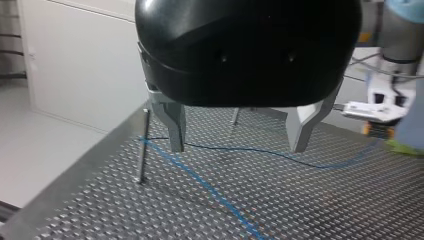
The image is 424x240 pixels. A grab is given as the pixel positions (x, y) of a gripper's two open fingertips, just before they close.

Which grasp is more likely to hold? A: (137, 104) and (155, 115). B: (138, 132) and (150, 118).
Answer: B

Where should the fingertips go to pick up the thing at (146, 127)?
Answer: [[136, 119], [155, 132]]

